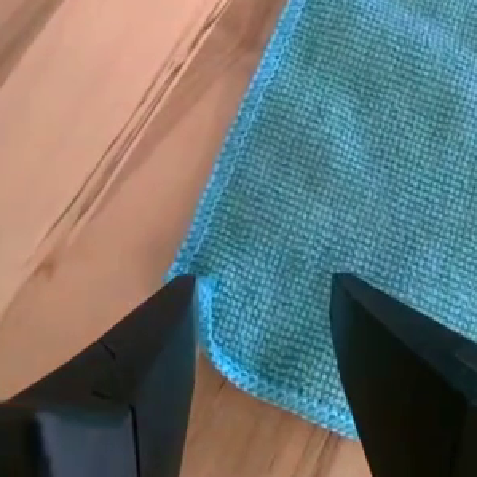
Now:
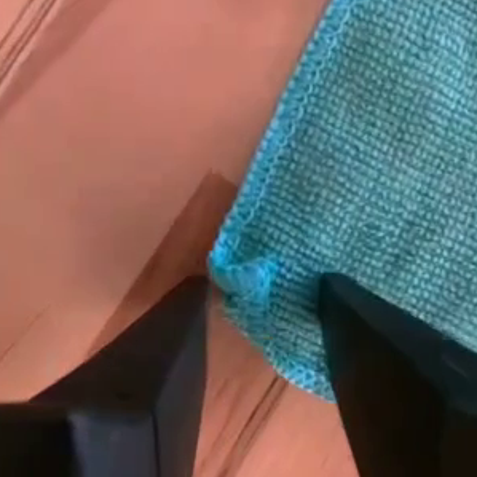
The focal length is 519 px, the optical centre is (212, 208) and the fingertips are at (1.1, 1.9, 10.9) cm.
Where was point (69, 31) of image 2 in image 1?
[168, 122]
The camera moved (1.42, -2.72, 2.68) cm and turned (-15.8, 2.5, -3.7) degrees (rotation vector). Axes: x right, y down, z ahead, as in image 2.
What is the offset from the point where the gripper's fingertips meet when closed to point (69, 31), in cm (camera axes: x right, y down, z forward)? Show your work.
Match in image 1: (168, 122)
Lens distortion: small
With the camera's turn undone = (168, 122) rotated by (15.8, -2.5, 3.7) degrees = (151, -41)
Shift in x = 151 − 69 = 82 px
Pixels from centre = 151 − 212 = -61 px
Depth = (focal length × move right − pixels from centre × move ahead) / shift = (519 × 1.42 − (-61) × 2.68) / 82 = (736.98 − (-163.48)) / 82 = 900.46 / 82 = 11.0 cm
Right of the camera = (x − centre x) × depth / focal length = (69 − 212) × 11.0 / 519 = -3.0 cm
Down from the camera = (y − centre y) × depth / focal length = (31 − 208) × 11.0 / 519 = -3.8 cm
From the fingertips = (right, down, depth) − fingertips = (-3.0, -3.8, 11.0) − (1.1, 1.9, 10.9) = (-4.1, -5.7, 0.1) cm
Is that point where the fingertips would close? no
